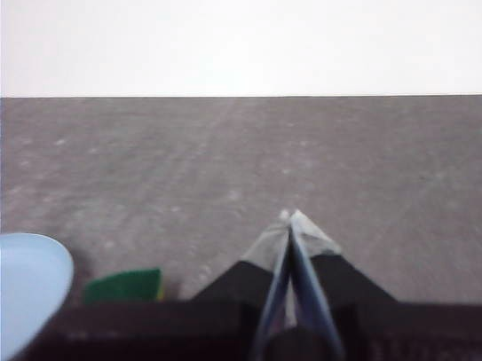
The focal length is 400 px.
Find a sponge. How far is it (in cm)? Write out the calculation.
Position in the image: (123, 285)
Endpoints: (83, 291), (161, 283)
Size in the image = √((161 - 83)² + (291 - 283)²) = 78 px
True size ≈ 6.9 cm
Depth = focal length · true size / size in the image = 400 · 6.9 / 78 = 35.4 cm
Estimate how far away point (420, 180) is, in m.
0.529
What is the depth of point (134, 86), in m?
0.838
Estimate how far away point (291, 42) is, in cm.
75.4
